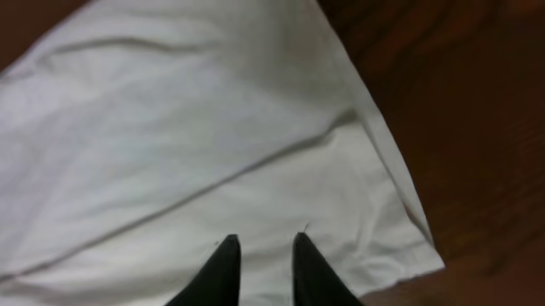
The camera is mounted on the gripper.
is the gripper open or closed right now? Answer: open, with a gap between the fingers
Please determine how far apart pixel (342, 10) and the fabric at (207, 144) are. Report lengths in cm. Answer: 15.3 centimetres
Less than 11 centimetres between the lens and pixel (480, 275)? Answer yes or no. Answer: no
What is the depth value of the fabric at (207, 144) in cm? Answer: 23.7 centimetres
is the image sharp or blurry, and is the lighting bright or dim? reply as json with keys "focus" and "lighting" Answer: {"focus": "blurry", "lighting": "dim"}
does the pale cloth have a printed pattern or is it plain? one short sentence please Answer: it looks plain, with just some soft creases and fold lines.
